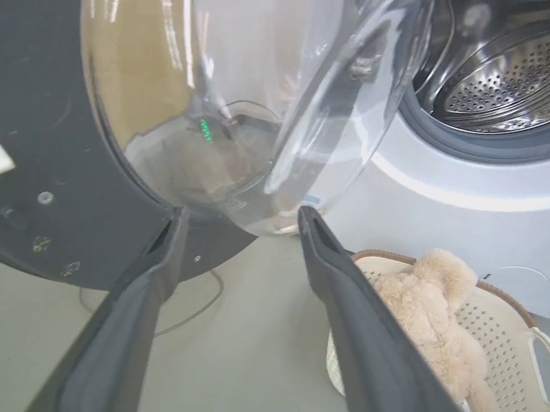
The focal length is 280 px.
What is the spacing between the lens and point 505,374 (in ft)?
1.43

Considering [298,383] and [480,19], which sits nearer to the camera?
[298,383]

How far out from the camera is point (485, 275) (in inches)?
23.23

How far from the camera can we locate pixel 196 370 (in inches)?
19.38

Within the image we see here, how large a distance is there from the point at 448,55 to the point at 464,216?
0.43 m

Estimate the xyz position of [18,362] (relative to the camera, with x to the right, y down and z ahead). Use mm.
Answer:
(-477, 294, 465)

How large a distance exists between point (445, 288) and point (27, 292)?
84.2cm

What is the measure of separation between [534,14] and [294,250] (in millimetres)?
722

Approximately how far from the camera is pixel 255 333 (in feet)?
1.81

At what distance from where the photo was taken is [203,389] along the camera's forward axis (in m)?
0.47

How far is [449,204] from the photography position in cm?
52.2

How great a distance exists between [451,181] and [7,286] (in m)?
0.95

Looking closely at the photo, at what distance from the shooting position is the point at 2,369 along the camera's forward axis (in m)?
0.46

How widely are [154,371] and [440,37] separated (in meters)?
0.94

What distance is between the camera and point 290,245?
72.5 cm

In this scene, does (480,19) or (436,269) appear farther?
(480,19)

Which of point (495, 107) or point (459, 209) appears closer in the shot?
point (459, 209)

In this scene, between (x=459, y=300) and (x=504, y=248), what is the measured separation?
15.4 cm

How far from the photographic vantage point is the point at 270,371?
19.87 inches

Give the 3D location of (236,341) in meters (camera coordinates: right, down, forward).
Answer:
(-0.076, 0.262, 0.538)

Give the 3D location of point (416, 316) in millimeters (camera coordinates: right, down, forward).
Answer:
(216, 169, 450)
